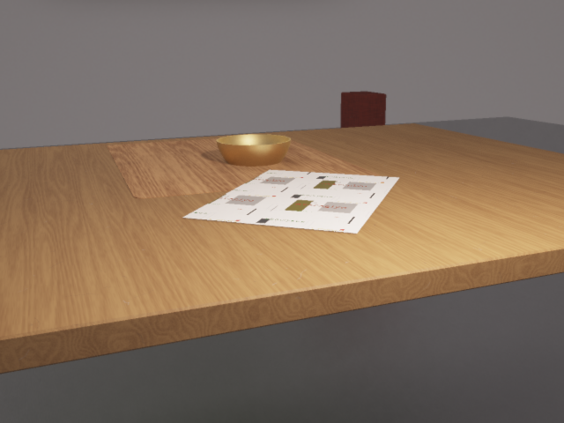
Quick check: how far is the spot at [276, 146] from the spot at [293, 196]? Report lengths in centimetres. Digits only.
21.7
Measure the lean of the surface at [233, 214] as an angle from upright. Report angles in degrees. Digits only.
90
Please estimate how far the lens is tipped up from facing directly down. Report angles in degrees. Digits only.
75
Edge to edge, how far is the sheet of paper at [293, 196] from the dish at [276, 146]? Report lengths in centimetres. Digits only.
3.0
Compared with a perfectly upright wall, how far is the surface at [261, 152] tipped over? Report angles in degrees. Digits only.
20
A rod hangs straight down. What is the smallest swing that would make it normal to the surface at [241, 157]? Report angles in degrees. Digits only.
63
